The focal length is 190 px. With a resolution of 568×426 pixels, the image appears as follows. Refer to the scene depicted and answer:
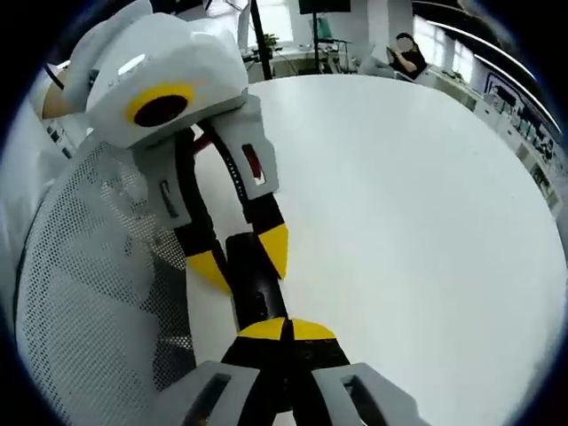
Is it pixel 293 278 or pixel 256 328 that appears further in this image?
pixel 293 278

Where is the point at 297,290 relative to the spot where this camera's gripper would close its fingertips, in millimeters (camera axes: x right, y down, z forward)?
(0, 0, 26)

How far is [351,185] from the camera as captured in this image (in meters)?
0.208

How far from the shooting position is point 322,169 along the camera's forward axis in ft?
0.745

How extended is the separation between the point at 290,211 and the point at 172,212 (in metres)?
0.118

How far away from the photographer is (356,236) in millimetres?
173

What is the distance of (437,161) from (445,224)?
5.25 inches

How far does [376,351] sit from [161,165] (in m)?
0.214

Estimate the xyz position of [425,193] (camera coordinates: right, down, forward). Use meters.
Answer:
(0.182, -0.042, 0.190)

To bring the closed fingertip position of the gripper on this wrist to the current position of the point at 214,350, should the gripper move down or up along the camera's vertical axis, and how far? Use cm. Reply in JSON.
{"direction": "down", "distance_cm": 5.4}

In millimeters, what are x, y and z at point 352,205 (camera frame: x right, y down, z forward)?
(73, -22, 193)

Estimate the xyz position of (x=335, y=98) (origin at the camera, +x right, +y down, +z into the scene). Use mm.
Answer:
(121, -310, 365)

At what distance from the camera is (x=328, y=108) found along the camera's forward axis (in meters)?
0.329

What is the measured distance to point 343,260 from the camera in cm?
16.3

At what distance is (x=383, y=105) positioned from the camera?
0.338m

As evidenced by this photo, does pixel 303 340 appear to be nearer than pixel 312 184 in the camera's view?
Yes

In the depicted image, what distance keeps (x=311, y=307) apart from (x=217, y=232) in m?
0.122

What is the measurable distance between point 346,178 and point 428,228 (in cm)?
11.6

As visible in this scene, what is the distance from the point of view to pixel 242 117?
0.098m

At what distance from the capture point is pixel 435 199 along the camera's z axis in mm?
183

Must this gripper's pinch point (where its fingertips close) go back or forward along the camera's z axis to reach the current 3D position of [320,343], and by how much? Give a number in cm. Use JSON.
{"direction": "back", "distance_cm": 5.2}

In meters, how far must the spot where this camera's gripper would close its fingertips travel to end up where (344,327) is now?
0.047

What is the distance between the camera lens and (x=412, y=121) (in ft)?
0.962

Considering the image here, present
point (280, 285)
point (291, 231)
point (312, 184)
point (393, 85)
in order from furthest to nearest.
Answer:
point (393, 85) > point (312, 184) > point (291, 231) > point (280, 285)

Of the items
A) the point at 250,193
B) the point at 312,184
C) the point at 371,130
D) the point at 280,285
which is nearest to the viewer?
the point at 250,193

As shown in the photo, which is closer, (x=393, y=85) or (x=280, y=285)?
(x=280, y=285)

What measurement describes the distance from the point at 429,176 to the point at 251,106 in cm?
25.4
